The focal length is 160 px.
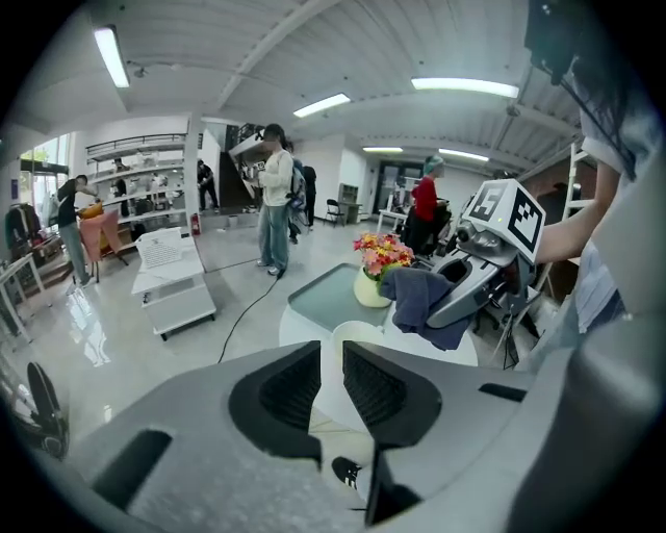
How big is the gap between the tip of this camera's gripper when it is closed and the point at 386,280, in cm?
10.6

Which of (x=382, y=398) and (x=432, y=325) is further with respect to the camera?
(x=432, y=325)

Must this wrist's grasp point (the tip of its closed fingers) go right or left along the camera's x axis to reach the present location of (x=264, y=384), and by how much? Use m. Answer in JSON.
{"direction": "left", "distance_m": 0.038}

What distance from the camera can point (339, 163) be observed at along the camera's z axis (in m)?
4.037

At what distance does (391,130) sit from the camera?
317.6 cm

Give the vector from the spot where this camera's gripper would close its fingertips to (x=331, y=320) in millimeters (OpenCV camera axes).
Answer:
(-13, 75, 248)

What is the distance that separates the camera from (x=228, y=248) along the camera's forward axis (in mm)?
2174

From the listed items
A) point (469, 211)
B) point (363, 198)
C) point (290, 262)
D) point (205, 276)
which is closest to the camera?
point (469, 211)

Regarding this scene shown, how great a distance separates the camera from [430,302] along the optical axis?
0.539 feet

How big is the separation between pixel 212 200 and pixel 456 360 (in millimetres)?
4794

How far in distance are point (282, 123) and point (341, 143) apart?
1.706m

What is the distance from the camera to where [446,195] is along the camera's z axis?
3949 millimetres

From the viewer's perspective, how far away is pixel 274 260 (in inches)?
67.20

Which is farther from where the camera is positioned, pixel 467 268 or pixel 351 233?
pixel 351 233

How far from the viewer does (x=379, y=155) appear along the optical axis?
198.23 inches

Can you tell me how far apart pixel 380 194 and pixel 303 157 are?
119.21 inches

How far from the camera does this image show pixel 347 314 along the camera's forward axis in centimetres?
37.8

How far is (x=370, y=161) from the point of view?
493.8 cm

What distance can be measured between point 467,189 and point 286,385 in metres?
5.794

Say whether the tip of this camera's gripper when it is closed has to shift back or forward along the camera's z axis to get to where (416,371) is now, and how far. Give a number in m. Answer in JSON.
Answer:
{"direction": "back", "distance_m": 0.051}

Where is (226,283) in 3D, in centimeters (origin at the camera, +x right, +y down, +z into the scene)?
(-110.1, 18.7, 143.3)

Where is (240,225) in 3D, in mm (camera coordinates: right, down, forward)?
(-2137, -927, 3277)

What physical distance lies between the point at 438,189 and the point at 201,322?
19.370 ft

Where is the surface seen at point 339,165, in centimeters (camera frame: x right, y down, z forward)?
(17.6, -286.8, 404.5)

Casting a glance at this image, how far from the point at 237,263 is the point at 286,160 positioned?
1.345 meters

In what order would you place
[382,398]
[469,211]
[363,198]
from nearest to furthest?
[382,398], [469,211], [363,198]

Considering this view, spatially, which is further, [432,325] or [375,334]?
[375,334]
